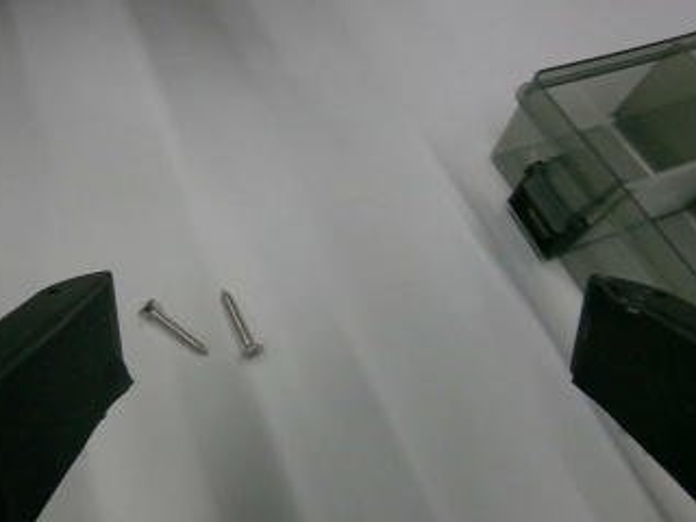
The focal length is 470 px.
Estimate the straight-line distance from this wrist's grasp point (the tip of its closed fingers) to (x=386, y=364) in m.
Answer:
0.050

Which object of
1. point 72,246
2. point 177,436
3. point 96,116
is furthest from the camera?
point 96,116

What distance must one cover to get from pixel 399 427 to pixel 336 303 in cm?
4.4

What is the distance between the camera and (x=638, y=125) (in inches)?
8.05

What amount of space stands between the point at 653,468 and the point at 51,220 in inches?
8.33

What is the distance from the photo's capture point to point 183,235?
0.163 m

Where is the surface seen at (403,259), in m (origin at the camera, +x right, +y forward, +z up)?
(0.019, 0.171, 0.000)

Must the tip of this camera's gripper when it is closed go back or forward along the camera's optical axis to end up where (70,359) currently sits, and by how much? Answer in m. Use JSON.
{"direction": "back", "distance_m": 0.044}

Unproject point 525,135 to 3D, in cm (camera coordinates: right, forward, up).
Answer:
(6.2, 17.2, 4.4)

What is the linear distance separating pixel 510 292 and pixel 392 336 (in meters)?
0.046

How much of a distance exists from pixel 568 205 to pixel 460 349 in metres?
0.057

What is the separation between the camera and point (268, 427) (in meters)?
0.139

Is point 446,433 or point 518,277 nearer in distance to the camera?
point 446,433

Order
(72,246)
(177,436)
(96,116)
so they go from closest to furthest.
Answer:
(177,436), (72,246), (96,116)

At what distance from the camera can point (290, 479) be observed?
0.133 metres

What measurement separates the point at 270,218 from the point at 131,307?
57 mm

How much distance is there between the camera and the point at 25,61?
0.190m

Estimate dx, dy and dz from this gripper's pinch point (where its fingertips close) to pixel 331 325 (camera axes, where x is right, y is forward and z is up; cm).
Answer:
(-0.4, 4.4, -1.5)

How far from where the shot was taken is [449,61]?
223 mm

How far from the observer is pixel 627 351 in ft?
0.263

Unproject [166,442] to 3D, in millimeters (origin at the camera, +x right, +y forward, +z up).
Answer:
(-53, 133, -53)

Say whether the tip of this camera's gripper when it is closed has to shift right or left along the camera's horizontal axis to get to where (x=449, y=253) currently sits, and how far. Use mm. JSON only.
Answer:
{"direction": "right", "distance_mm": 37}

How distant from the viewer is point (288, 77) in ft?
0.674

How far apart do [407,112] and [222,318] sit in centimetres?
11.8

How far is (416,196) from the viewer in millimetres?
185

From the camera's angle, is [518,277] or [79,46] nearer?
[518,277]

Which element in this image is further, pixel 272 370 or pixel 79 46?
pixel 79 46
